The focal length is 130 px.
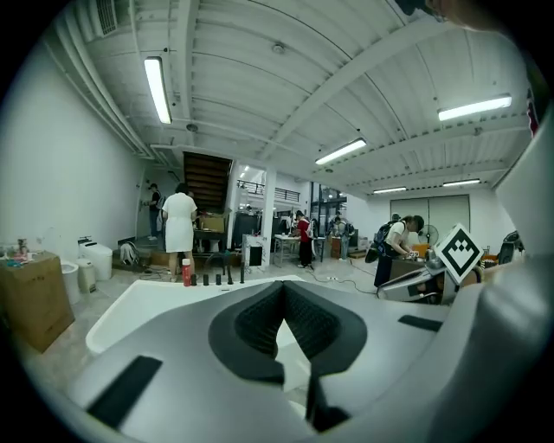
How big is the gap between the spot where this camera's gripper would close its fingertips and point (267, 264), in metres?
3.033

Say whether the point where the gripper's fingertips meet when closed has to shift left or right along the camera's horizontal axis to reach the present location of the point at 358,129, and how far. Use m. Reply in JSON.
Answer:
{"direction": "right", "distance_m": 1.404}

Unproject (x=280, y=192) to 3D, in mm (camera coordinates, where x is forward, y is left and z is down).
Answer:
(4323, -87, -923)

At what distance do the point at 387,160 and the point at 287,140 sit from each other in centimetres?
247.9

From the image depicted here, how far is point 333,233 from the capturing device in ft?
14.106

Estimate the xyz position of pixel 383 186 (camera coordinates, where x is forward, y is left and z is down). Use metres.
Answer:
(3.838, -3.745, -1.192)

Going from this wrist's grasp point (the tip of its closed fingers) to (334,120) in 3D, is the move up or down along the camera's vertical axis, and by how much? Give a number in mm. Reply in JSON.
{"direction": "up", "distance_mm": 1689}

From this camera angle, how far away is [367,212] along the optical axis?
4.317 metres

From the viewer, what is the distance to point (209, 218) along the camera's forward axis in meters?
2.622

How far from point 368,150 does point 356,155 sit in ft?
1.092

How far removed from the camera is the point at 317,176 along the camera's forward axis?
4.030 meters

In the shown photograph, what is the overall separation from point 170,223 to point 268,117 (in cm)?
230.4

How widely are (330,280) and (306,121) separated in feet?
9.825

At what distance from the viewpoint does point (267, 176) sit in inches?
129.08

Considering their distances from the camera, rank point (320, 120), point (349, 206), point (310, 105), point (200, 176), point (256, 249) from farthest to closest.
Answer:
point (349, 206)
point (200, 176)
point (256, 249)
point (320, 120)
point (310, 105)

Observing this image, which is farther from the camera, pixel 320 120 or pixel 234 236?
pixel 234 236

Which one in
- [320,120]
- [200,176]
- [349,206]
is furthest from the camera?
[349,206]

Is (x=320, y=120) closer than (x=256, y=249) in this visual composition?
Yes

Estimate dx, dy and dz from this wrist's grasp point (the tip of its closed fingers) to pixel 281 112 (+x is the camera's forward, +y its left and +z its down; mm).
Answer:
(1631, -47, -1759)

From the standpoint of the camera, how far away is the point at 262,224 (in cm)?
321.7

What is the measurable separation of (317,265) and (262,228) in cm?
179.4

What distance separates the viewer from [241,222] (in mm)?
3113

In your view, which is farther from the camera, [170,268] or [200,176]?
[200,176]

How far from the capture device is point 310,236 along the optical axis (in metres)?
3.059

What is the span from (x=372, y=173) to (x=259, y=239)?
3.765 meters

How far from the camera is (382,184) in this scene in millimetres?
3808

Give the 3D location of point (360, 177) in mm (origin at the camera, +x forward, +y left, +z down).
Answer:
(3791, -2704, -1391)
